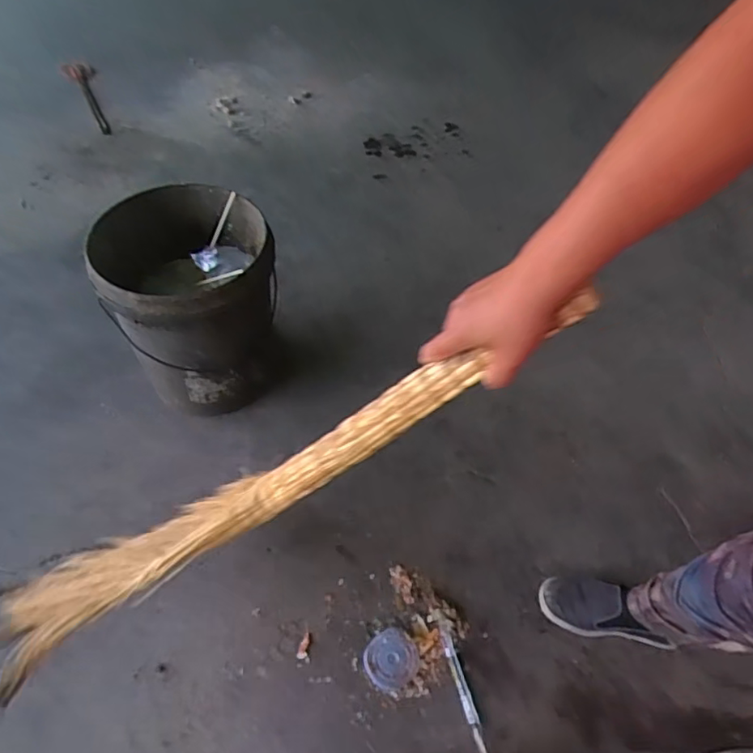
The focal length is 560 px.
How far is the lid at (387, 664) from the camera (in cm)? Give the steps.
Opposite edges: (392, 626), (392, 694)
Physical span: about 11.1 cm
Apparent span = 694 - 626 = 68 px
Depth = focal length * physical span / apparent span = 560 * 11.1 / 68 = 91.4 cm
